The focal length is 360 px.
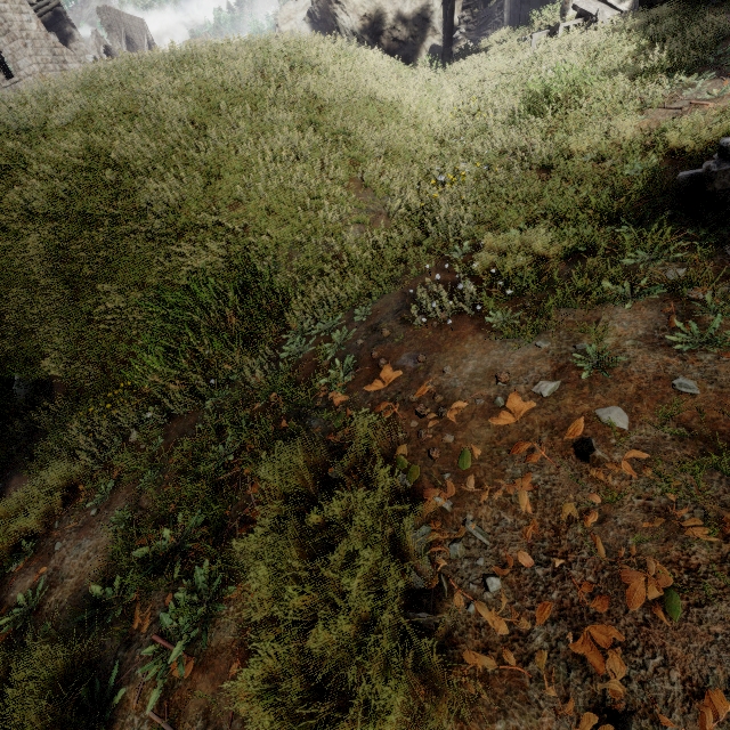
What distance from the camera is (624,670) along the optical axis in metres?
1.04

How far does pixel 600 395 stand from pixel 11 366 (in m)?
6.65

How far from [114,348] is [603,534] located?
4.87 metres

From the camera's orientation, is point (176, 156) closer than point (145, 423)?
No

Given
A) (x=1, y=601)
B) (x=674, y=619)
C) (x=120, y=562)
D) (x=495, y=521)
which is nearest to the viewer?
(x=674, y=619)

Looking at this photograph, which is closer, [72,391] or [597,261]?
[597,261]

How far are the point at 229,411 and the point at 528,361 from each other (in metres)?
2.16

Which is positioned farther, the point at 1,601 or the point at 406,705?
the point at 1,601

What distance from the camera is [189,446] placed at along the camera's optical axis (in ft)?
8.40

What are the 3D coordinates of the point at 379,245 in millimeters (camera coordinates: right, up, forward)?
(143, 1195, 3658)

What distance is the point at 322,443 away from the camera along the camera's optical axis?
6.56ft

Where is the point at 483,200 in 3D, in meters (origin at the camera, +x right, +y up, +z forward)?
(1.11, 1.55, 3.43)

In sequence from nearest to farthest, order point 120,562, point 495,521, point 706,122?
point 495,521 → point 120,562 → point 706,122

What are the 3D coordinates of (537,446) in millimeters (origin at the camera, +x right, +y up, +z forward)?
(749, -353, 1581)

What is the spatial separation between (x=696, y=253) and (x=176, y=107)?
520 centimetres

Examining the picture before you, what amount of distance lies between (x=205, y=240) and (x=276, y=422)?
248 cm

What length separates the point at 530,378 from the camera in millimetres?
1884

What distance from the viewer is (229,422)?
2.69 m

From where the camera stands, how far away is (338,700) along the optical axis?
119 centimetres

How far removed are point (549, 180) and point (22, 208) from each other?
19.0ft

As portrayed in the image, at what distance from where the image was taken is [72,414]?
3.87 meters

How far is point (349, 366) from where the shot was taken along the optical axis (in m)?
2.53

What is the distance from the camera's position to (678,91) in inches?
144
